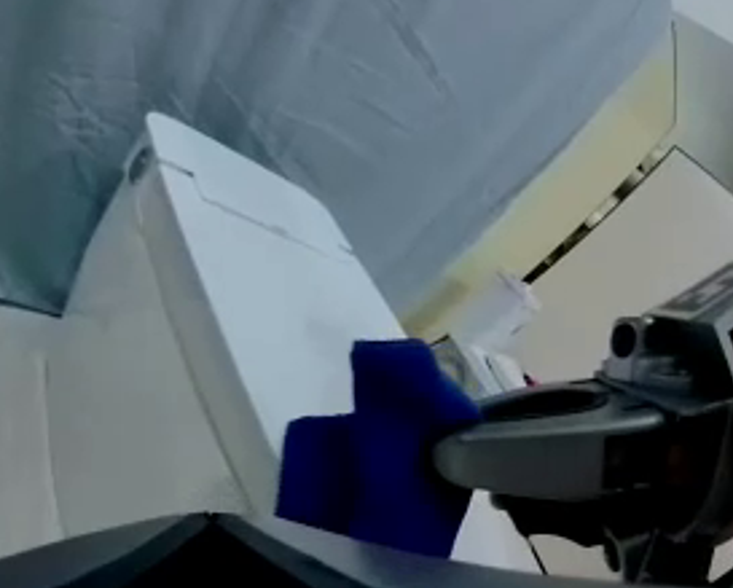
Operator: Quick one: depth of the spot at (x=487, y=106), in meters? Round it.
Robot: 1.01 meters from the camera.
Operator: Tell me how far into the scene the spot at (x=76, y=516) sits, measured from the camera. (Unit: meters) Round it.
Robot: Depth: 0.42 meters.
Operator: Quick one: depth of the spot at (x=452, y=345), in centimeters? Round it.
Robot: I'd say 170 centimeters.
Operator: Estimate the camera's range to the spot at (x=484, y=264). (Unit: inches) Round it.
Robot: 72 inches or so.
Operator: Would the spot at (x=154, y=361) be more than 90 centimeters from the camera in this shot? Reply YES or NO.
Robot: NO
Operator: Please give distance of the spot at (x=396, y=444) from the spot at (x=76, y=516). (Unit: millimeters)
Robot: approx 518 millimeters
